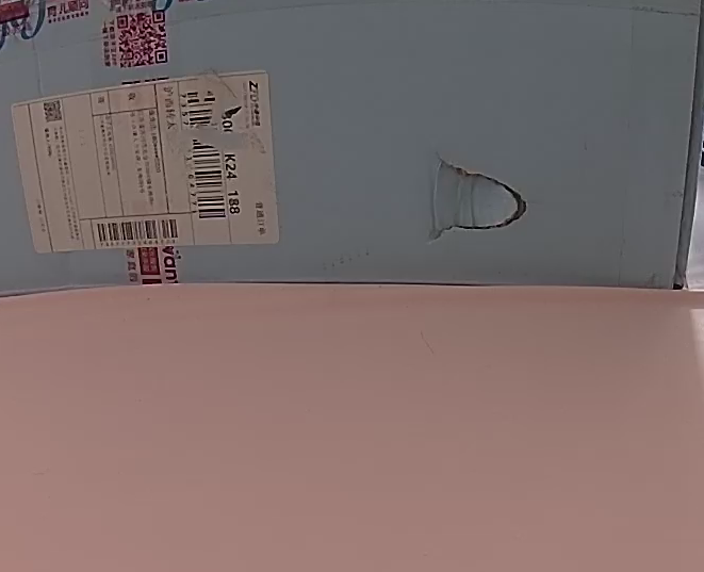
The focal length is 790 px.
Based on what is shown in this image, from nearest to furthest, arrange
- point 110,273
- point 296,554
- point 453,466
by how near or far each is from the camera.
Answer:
1. point 296,554
2. point 453,466
3. point 110,273

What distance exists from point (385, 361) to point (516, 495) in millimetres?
86

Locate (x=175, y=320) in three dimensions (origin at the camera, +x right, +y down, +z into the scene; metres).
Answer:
(-0.073, 0.012, 0.327)

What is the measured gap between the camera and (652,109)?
288mm

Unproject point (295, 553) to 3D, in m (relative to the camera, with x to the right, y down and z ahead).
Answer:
(-0.015, 0.065, 0.189)

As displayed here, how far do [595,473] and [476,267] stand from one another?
0.137 metres

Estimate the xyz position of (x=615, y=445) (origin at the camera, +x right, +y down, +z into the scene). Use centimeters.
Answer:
(7.6, 4.5, 21.8)

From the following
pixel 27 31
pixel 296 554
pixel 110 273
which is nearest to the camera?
pixel 296 554

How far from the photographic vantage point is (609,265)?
316mm

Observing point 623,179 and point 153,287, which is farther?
point 153,287

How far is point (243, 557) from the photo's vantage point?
7.44 inches

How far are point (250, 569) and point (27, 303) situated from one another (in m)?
0.237

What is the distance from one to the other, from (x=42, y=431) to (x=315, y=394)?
3.77 inches

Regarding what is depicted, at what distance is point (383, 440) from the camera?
0.230m

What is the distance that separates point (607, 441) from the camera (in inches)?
8.65

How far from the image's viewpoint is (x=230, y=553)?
0.625ft

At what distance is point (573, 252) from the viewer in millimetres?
317

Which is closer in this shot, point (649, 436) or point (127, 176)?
point (649, 436)

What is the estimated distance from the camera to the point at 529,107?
0.986 feet

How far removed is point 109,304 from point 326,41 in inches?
5.81

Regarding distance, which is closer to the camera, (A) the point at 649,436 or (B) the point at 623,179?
(A) the point at 649,436

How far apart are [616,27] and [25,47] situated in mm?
252

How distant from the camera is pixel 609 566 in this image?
17.2 cm
